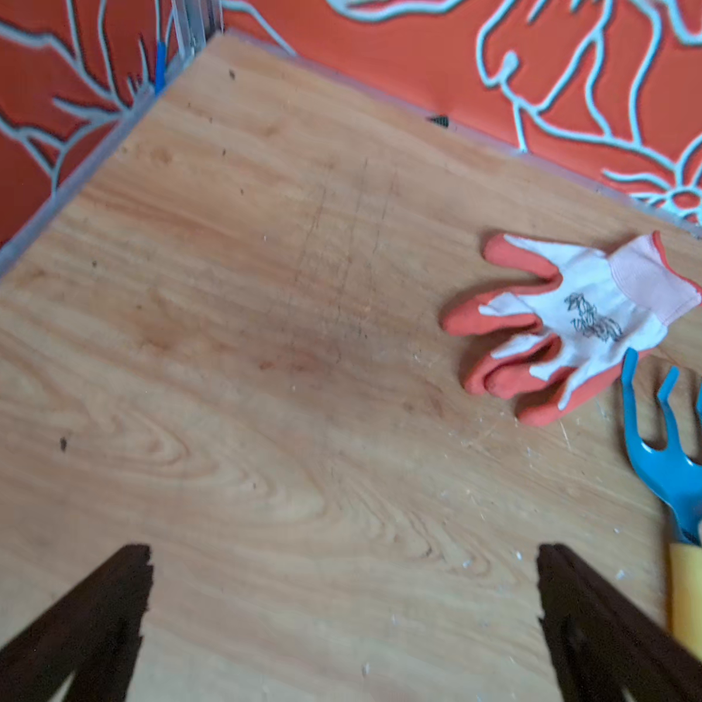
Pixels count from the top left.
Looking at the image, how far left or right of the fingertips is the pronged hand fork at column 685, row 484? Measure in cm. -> 22.4 centimeters right
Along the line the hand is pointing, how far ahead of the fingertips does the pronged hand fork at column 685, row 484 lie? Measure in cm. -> About 12.5 centimeters
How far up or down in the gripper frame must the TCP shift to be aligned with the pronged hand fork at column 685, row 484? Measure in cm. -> 10.5 centimeters down
